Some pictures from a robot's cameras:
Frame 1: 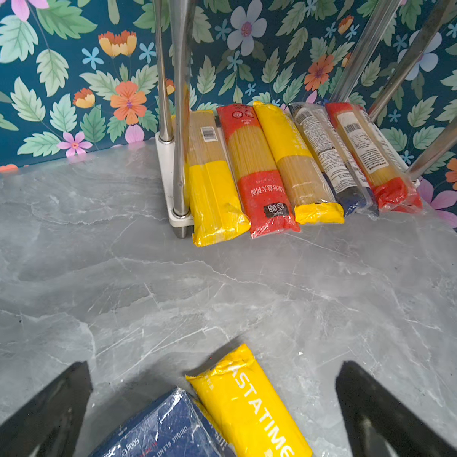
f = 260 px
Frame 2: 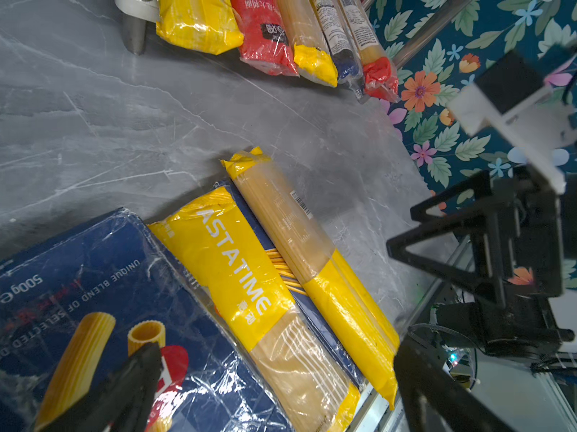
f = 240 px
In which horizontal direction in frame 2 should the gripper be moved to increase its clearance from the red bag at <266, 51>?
right
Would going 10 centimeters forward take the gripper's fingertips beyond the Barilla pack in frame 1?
yes
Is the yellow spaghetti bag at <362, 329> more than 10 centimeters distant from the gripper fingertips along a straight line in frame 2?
yes
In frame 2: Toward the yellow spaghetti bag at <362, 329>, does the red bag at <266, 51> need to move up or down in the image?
down
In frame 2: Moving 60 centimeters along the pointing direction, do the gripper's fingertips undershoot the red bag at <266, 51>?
no
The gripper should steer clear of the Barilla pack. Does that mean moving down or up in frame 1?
up
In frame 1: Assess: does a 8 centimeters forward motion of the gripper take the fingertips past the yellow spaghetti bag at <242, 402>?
no
